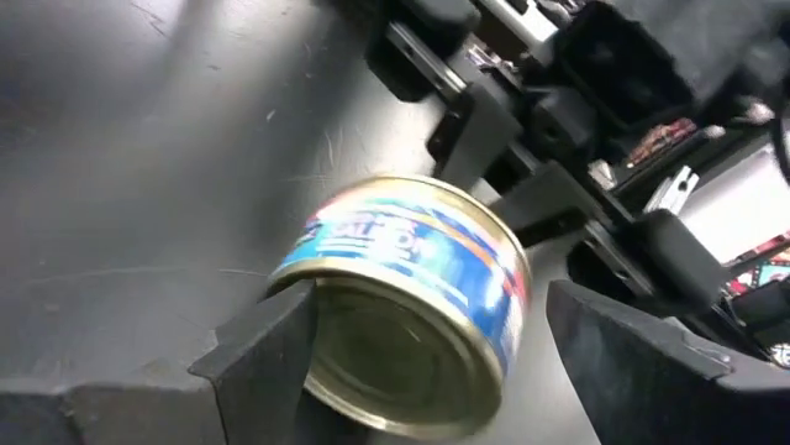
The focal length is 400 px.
To grasp the can, the gripper must open about 2.8 in.
